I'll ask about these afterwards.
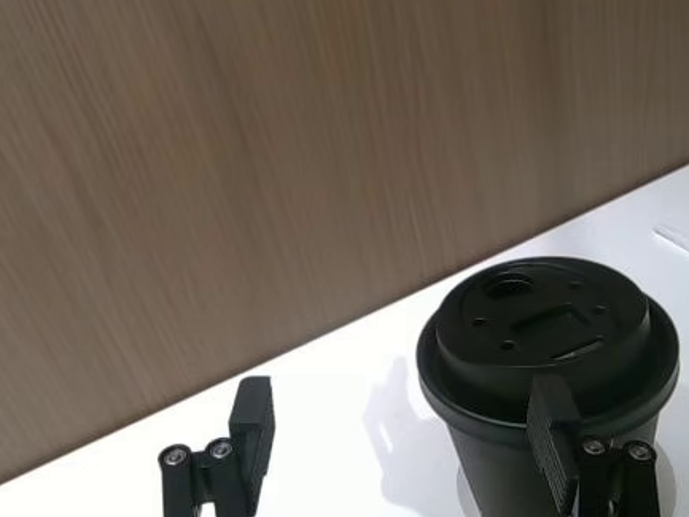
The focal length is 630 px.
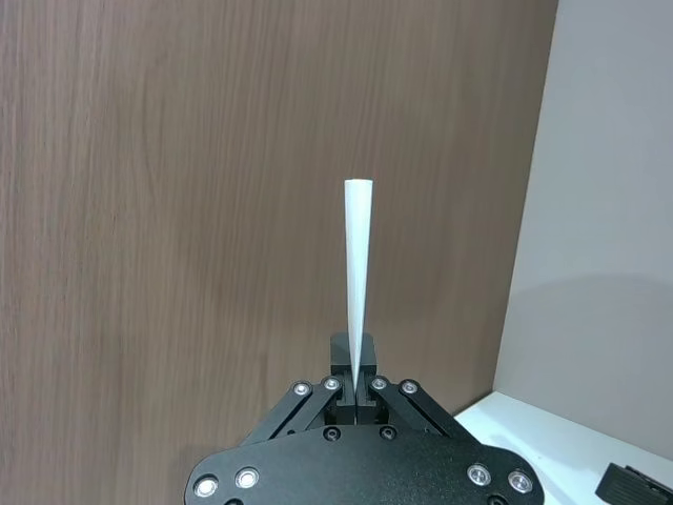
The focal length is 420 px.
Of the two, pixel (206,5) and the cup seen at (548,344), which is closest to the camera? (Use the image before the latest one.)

I'd say the cup seen at (548,344).

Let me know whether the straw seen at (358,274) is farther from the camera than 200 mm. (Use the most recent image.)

No.

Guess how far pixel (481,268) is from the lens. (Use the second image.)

Roughly 645 mm.

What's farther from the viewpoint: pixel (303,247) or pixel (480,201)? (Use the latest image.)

Pixel (480,201) is the farther one.

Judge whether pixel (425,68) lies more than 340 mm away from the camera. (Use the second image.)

Yes.

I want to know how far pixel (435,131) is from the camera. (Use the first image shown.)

Depth: 407 mm.

